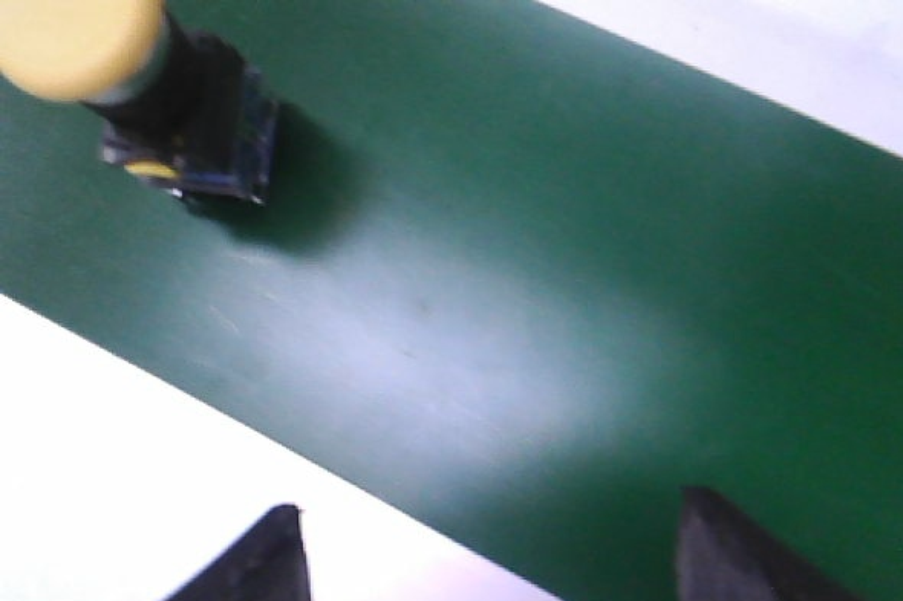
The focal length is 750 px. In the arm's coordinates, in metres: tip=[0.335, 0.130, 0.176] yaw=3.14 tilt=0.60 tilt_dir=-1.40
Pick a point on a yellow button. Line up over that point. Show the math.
Yellow button: at (66, 49)
Going straight down, the gripper lands at: (535, 540)
Offset right in the picture ≈ -0.081 m
Offset up in the picture ≈ 0.097 m
Picture right, in the arm's axes = (cos(yaw), sin(yaw)) = (cos(3.14), sin(3.14)) = (-1.000, 0.002)
Picture up, in the arm's axes = (-sin(yaw), cos(yaw)) = (-0.002, -1.000)
Move = offset right × picture right + offset up × picture up = -0.081 × (-1.000, 0.002) + 0.097 × (-0.002, -1.000) = (0.081, -0.097) m
New position = tip + move = (0.335, 0.130) + (0.081, -0.097) = (0.416, 0.033) m
Length of the move = √(0.081² + (-0.097)²) = 0.126 m
Already lined up (within 0.02 m)? 0.126 ≥ 0.02, so no
